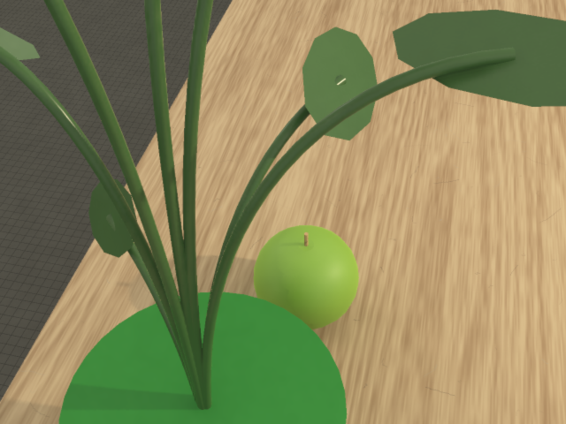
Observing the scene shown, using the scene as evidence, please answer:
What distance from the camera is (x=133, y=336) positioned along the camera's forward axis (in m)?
0.317

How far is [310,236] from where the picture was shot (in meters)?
0.425

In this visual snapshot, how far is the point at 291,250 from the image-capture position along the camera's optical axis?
0.417 metres

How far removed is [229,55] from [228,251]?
49.6 centimetres

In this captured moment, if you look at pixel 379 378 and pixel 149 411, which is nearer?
pixel 149 411

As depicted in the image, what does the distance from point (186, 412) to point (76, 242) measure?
53.47 inches

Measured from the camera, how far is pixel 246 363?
12.04 inches

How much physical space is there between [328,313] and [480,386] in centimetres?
10.5

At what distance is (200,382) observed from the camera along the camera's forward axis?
27.6 centimetres

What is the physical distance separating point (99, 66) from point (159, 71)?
202.4cm

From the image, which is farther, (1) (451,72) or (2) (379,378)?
(2) (379,378)

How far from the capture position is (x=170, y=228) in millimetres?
213

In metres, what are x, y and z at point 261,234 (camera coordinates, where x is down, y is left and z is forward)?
(0.017, 0.016, 0.511)

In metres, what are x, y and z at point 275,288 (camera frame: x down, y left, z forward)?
(0.047, 0.005, 0.414)

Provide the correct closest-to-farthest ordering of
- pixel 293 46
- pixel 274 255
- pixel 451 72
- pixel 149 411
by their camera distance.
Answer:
pixel 451 72 < pixel 149 411 < pixel 274 255 < pixel 293 46

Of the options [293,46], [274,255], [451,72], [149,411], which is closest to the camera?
[451,72]

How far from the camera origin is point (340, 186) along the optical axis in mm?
546

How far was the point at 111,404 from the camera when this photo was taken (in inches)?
11.54

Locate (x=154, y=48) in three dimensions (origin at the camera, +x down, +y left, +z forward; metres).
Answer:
(-0.041, 0.032, 0.171)

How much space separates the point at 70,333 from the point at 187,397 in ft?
0.612

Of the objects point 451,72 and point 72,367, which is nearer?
point 451,72

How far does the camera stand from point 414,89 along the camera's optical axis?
2.090 ft

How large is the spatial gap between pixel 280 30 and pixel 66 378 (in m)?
0.435
